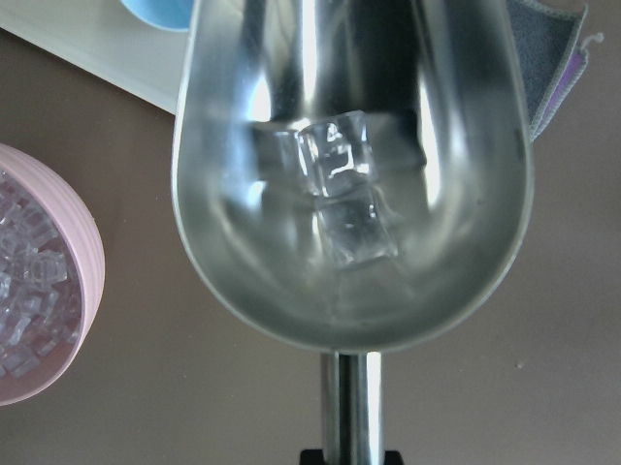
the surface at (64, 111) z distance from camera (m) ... 0.348
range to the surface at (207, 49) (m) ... 0.148
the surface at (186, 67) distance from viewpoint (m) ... 0.147
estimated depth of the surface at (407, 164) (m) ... 0.162
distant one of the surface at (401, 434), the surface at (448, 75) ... surface at (401, 434)
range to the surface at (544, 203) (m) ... 0.356
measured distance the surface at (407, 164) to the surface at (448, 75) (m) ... 0.037
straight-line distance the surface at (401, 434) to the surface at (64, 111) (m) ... 0.407
